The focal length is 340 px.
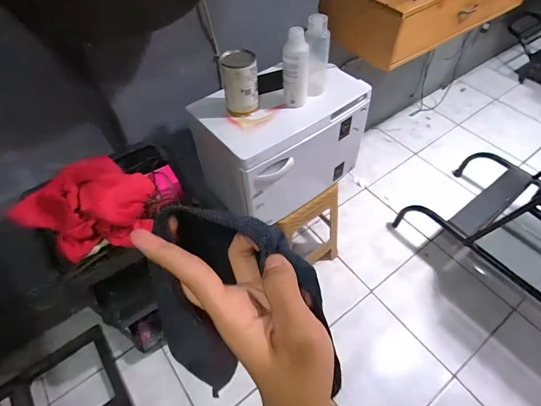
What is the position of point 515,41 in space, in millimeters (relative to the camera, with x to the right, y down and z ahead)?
(1613, -1061, 2216)

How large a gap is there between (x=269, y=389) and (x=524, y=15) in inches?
113.26

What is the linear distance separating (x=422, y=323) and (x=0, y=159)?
147.5 cm

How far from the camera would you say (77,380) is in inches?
48.25

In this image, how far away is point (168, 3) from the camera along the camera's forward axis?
2.624 ft

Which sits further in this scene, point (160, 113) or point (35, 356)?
point (35, 356)

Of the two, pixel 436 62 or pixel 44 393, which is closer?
pixel 44 393

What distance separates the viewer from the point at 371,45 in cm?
105.4

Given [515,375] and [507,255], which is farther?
[507,255]

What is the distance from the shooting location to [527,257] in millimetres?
1499

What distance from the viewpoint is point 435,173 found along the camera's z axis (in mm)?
1773

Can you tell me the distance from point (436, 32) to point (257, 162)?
2.627ft

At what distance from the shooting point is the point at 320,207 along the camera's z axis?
1.157m

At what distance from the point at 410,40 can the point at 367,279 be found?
918 mm

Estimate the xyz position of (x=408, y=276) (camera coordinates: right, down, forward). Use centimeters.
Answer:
(57.3, 30.6, 140.3)

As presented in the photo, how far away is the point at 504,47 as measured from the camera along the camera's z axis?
2.186 metres

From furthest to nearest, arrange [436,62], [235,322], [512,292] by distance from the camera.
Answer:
1. [436,62]
2. [512,292]
3. [235,322]

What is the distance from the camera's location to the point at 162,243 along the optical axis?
8.19 inches

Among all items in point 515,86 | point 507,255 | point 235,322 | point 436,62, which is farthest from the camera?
point 515,86

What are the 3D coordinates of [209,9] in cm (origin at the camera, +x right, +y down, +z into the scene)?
(-16.0, -50.1, 87.4)

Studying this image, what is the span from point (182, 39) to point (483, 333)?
1397 millimetres

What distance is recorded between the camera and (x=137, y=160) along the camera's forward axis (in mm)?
954

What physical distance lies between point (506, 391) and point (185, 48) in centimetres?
149.8
